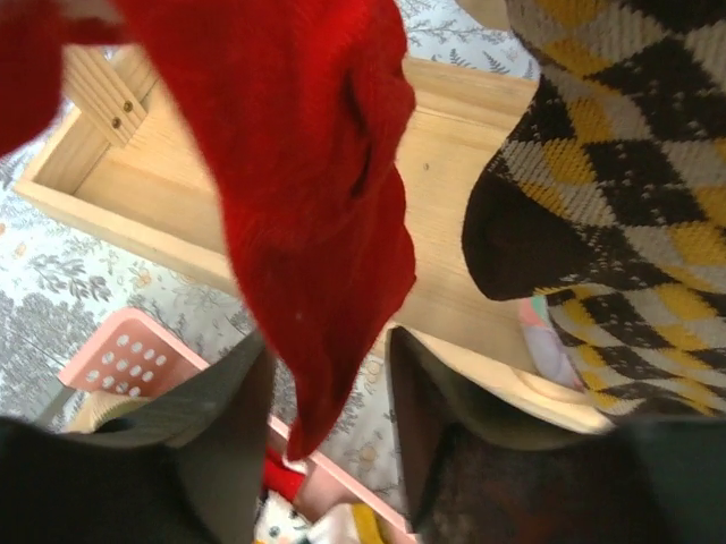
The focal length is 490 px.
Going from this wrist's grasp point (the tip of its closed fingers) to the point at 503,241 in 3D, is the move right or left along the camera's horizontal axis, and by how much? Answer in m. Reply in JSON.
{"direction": "right", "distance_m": 0.060}

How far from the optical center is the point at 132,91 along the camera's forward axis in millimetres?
477

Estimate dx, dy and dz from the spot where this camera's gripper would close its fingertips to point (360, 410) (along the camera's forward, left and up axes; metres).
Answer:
(0.198, -0.007, -0.078)

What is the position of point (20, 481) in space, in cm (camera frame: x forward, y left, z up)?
(3.2, 2.4, -1.5)

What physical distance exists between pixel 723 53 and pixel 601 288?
9.5 centimetres

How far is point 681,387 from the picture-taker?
0.188 metres

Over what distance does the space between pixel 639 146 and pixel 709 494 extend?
11.4cm

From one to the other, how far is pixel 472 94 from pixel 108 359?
0.339 meters

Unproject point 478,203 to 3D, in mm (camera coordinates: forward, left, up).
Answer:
(182, -42, 25)

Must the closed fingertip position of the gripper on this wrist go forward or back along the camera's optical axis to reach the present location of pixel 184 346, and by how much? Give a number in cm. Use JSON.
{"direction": "forward", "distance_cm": 14.7}

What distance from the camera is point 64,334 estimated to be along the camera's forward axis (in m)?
0.406

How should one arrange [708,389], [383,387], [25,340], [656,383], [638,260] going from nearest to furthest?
[638,260] → [708,389] → [656,383] → [383,387] → [25,340]

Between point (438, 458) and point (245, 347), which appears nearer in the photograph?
point (438, 458)

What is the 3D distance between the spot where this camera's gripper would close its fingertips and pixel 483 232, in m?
0.074

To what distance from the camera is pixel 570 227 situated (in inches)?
6.19

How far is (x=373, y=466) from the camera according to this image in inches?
13.03

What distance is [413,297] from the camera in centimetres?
37.2

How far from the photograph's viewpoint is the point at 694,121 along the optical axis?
0.350 feet

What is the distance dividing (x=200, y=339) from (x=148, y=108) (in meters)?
0.266

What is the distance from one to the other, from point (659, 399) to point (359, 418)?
0.192 metres

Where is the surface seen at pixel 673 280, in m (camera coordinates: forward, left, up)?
(0.144, -0.088, -0.002)

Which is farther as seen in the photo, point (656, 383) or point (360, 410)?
point (360, 410)

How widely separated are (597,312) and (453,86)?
27.8cm

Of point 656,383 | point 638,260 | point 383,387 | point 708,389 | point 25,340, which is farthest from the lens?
point 25,340

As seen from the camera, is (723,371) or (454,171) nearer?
(723,371)

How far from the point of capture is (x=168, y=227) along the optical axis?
1.413 ft

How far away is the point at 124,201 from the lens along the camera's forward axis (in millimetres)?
451
